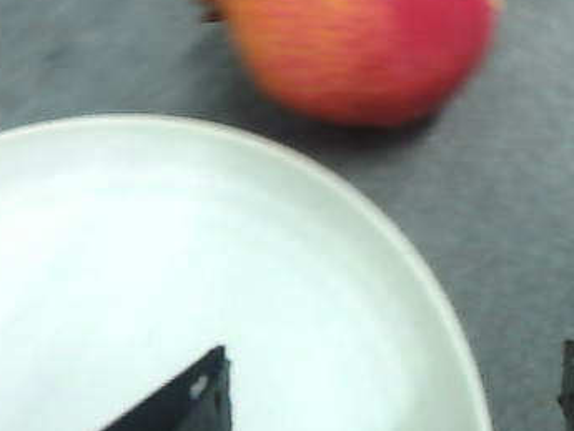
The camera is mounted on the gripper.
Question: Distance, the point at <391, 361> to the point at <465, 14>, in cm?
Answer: 9.5 cm

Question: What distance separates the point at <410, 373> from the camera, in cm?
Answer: 19.7 cm

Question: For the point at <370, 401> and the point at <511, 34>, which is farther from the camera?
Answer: The point at <511, 34>

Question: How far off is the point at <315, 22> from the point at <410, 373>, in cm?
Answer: 9.4 cm

